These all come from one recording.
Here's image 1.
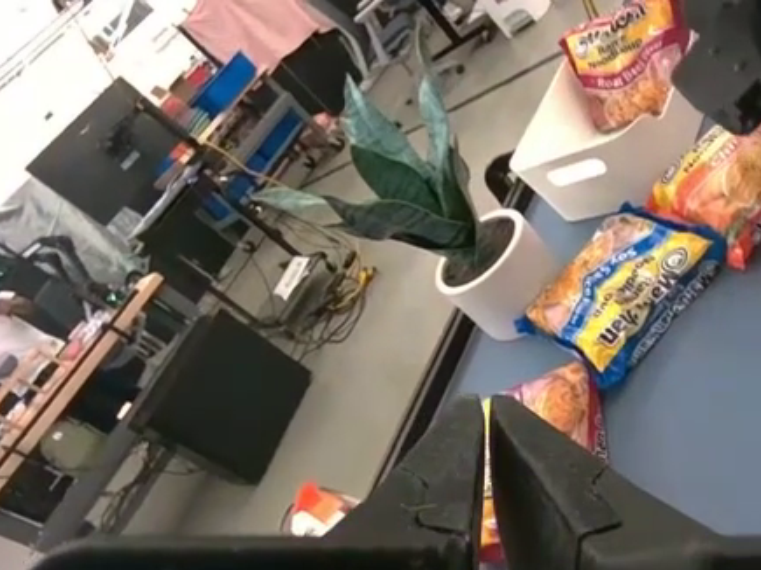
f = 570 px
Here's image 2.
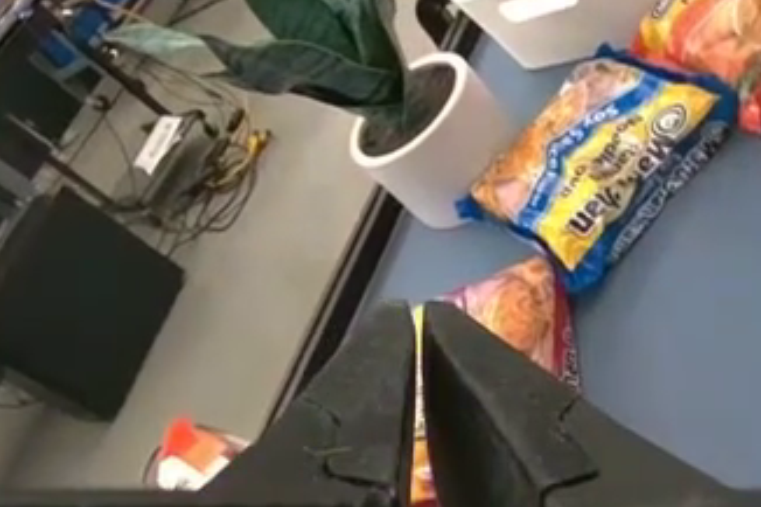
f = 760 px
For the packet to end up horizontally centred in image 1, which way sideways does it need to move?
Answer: Left.
